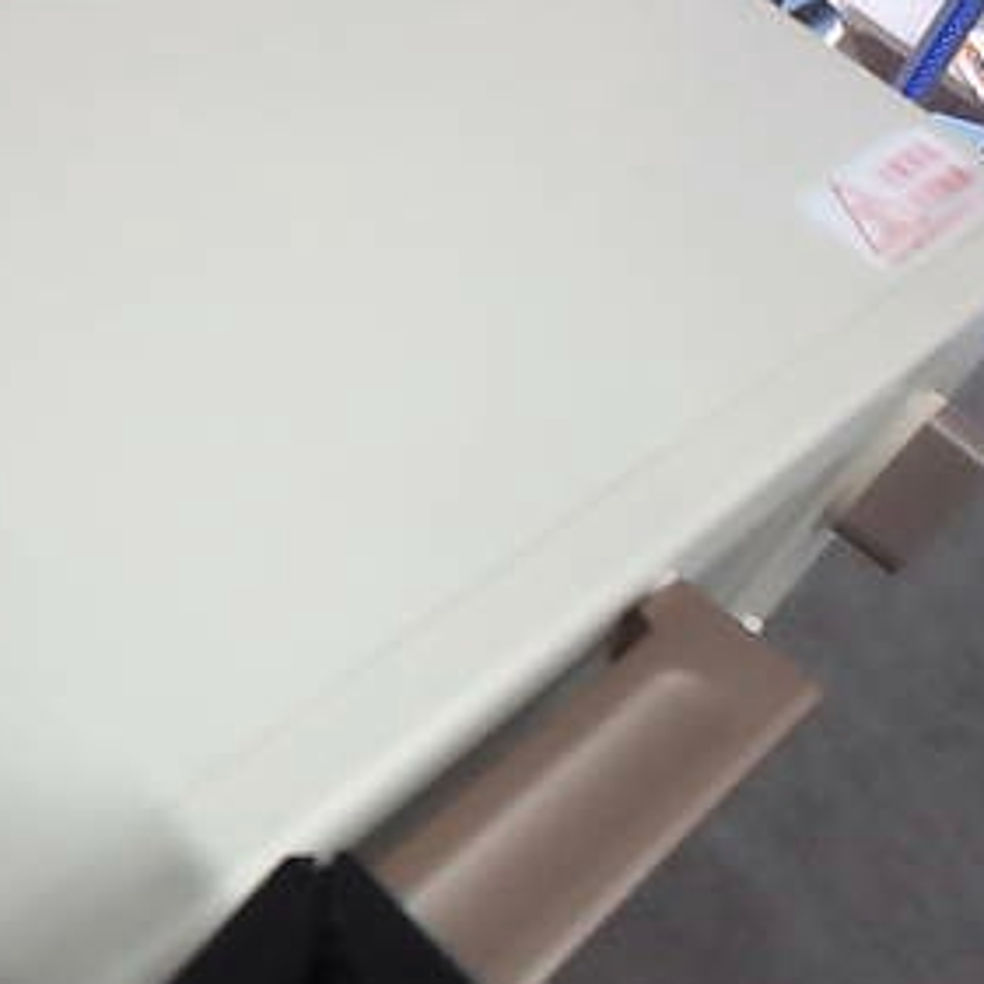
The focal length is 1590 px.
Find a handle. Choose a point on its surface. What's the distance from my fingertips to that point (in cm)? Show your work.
Where the fingertips would meet: at (329, 969), depth ≈ 12.3 cm
Handle: at (537, 849), depth ≈ 18.9 cm
Forward = object depth − fingertip depth = 18.9 − 12.3 = 6.6 cm
Right of the fingertips ≈ 2.5 cm
Down from the fingertips ≈ 0.2 cm
Total distance = √(forward² + right² + down²) = √(6.6² + 2.5² + 0.2²) = 7.1 cm
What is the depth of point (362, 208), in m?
0.247
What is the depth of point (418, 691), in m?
0.184
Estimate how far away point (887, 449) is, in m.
0.318
